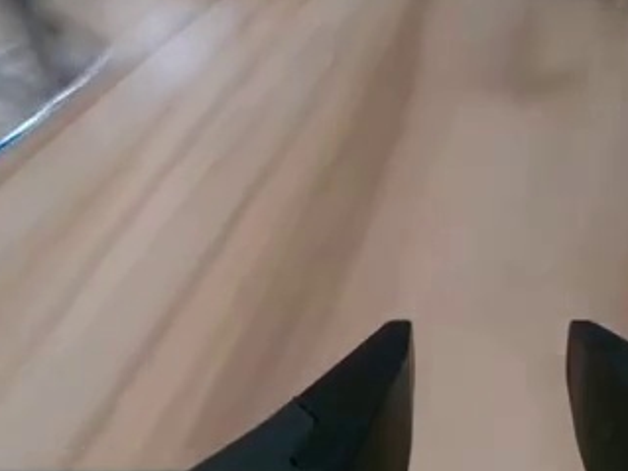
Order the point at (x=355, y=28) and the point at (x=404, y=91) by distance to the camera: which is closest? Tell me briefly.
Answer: the point at (x=404, y=91)
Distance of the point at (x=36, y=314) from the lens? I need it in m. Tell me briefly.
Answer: It's roughly 0.223 metres from the lens.
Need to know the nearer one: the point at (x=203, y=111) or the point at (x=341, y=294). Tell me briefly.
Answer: Pretty sure it's the point at (x=341, y=294).
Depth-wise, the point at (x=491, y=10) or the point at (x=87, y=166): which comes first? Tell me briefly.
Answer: It's the point at (x=87, y=166).
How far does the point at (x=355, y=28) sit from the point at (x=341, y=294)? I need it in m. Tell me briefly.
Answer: My estimate is 0.225 metres.
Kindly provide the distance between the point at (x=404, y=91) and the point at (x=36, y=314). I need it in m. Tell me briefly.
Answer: Straight line: 0.204 metres.
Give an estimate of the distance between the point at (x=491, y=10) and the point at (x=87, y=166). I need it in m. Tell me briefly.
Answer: 0.286 metres
